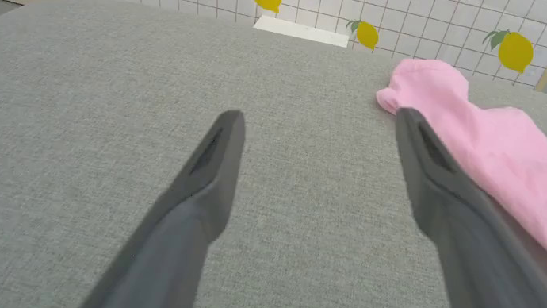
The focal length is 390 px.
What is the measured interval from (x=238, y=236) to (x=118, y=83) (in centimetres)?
16.5

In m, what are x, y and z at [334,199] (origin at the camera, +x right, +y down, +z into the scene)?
(0.036, 0.026, 0.236)

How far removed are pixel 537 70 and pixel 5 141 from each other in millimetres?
973

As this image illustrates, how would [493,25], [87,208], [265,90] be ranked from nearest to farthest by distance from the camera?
[87,208] < [265,90] < [493,25]

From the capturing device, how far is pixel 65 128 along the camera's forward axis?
0.263 meters

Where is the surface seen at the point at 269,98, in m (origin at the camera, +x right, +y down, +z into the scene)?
(-0.003, -0.044, 0.302)

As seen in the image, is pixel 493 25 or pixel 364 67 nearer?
pixel 364 67

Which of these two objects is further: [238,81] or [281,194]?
[238,81]

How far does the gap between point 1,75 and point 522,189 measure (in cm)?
37.3

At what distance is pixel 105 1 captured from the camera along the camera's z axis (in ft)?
1.382

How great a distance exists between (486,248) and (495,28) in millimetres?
892

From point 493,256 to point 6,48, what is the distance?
394 millimetres

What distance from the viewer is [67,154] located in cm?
24.6

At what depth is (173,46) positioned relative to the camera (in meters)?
0.353

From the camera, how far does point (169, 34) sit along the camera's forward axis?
1.217 feet

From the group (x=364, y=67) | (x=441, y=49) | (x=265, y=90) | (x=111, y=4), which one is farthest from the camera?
(x=441, y=49)

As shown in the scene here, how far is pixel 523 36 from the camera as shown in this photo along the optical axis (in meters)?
0.778

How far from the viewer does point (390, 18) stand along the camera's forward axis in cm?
83.0

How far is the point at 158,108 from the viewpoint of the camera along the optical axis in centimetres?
28.2

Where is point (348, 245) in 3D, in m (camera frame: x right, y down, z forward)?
(0.040, 0.048, 0.216)

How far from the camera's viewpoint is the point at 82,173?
0.236 m

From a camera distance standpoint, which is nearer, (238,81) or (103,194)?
(103,194)

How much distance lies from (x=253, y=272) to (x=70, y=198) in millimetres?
107
